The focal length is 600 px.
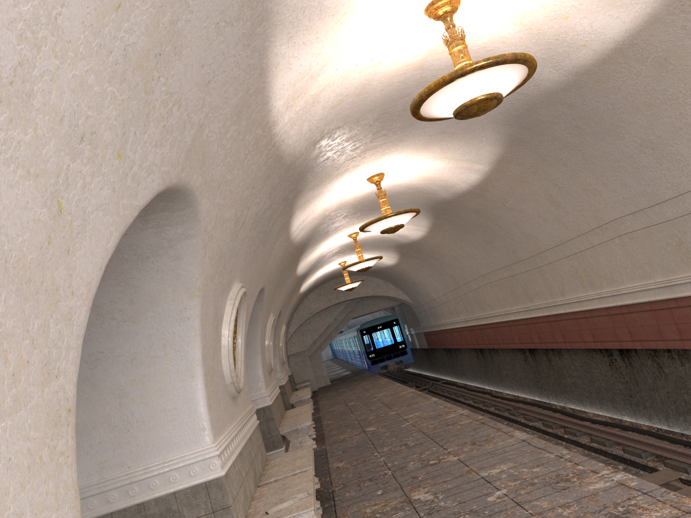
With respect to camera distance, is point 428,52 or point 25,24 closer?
point 25,24

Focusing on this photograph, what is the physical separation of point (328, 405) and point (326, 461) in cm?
804

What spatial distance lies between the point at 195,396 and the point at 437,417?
611 cm

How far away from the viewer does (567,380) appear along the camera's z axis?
472 inches

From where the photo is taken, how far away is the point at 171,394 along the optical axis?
189 inches

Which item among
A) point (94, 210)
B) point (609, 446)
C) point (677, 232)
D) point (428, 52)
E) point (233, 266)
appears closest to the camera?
point (94, 210)

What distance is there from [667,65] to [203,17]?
4522 mm

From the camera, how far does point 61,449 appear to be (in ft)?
6.64

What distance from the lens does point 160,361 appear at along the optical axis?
15.6 ft

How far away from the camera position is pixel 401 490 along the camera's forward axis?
6.38 meters

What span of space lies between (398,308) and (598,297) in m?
19.5

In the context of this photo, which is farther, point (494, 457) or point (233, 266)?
point (494, 457)

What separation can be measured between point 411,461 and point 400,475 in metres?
0.59

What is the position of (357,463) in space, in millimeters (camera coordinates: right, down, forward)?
(166, 2867, 8406)

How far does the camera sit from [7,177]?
1.65 meters

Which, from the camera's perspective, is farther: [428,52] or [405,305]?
[405,305]

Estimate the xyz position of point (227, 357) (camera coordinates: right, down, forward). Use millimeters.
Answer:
(-1168, 974, 5937)

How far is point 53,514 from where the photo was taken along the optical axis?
190 centimetres

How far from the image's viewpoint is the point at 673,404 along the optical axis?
28.1 ft

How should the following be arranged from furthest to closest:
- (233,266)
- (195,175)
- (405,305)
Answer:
(405,305) → (233,266) → (195,175)

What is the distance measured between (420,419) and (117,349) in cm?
677

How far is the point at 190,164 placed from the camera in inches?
136

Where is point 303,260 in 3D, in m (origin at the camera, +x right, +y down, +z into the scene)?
(-0.94, 0.04, 13.38)
